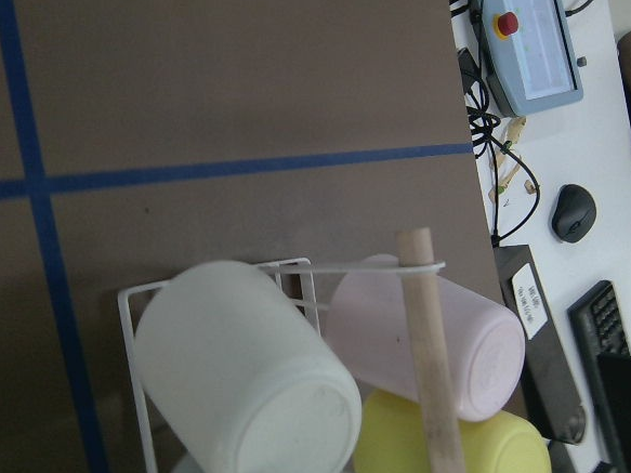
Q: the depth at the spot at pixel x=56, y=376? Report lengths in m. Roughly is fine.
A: 0.27
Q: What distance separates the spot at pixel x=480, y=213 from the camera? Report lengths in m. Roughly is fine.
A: 0.51
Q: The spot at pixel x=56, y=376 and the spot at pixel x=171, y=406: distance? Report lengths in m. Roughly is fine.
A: 0.12
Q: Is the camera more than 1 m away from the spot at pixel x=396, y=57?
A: no
